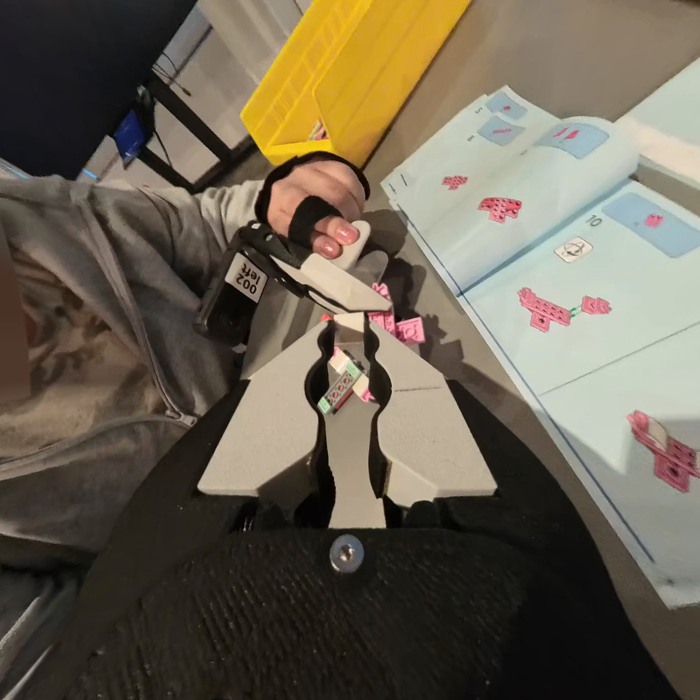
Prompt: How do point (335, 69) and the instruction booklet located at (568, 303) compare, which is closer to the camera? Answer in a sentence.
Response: The closer one is the instruction booklet located at (568, 303).

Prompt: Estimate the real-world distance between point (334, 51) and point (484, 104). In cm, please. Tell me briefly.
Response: Best guess: 33.1cm.

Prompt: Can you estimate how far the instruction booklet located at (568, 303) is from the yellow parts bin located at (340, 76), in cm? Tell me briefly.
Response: Approximately 32.1cm.

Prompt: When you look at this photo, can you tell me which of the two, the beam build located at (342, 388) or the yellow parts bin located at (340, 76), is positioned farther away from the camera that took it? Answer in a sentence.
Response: The yellow parts bin sits farther back.

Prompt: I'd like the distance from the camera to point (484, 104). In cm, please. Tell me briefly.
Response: Maybe 29.5cm.

